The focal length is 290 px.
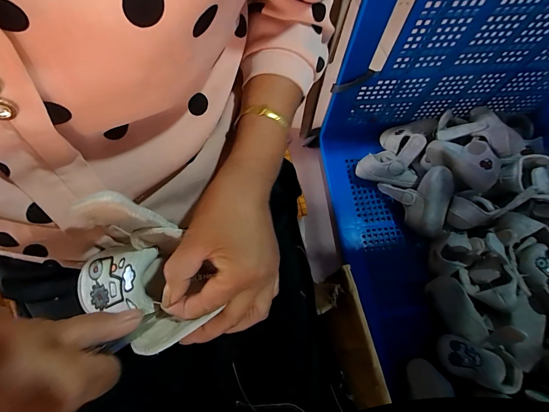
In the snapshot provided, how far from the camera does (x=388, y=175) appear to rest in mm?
666

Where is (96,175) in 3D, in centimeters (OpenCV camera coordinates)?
(-12.7, -2.1, 20.8)

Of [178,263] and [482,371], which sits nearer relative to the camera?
[178,263]

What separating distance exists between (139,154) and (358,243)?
567 mm

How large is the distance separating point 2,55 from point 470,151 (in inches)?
28.94

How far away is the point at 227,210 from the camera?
0.206 metres

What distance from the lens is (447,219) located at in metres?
0.642

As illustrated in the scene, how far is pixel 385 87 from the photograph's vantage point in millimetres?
601

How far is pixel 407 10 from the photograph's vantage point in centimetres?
44.9

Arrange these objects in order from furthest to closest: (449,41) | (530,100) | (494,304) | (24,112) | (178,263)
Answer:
(530,100), (494,304), (449,41), (178,263), (24,112)

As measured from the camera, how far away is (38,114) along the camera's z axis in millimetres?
149

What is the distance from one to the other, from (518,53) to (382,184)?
0.343 m

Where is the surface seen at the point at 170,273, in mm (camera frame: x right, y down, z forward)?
(-76, 49, 213)

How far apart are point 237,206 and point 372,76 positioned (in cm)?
49.7

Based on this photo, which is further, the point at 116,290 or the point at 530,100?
the point at 530,100

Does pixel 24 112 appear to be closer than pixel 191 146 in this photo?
Yes

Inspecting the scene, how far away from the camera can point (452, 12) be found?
1.499 ft

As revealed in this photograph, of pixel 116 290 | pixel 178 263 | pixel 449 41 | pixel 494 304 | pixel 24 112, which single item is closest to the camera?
pixel 24 112

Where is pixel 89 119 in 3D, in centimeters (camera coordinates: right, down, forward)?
(-11.0, -5.2, 17.4)

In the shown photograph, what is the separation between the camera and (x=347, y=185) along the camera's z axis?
28.50 inches

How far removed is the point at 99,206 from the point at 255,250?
0.100 meters

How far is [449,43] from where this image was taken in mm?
513

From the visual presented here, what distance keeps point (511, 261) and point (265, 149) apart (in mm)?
607
